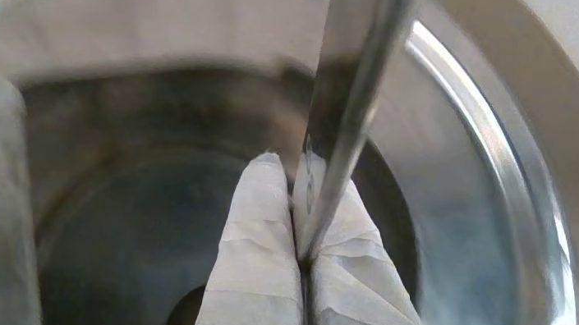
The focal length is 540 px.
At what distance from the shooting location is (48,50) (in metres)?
0.18

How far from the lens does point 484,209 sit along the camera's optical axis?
184 mm

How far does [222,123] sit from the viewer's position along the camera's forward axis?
185 mm

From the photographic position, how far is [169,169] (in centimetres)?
17.7

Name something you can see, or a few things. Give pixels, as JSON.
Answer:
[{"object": "thin hooked handle", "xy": [365, 37]}]

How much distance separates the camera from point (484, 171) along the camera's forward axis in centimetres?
18.7

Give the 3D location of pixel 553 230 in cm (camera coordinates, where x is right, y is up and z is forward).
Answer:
(8.7, -2.3, 18.4)

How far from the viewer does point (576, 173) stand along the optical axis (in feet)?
0.63

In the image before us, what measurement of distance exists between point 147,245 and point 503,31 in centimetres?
14.8

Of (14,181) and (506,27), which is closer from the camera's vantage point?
(14,181)

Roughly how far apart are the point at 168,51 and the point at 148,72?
0.01 metres

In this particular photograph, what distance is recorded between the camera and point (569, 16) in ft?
0.70

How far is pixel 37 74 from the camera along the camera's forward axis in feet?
0.57

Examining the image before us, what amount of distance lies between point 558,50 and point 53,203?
186 millimetres

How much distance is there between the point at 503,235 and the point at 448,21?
0.08 metres

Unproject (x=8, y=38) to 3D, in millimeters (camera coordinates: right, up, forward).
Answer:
(-94, 41, 173)
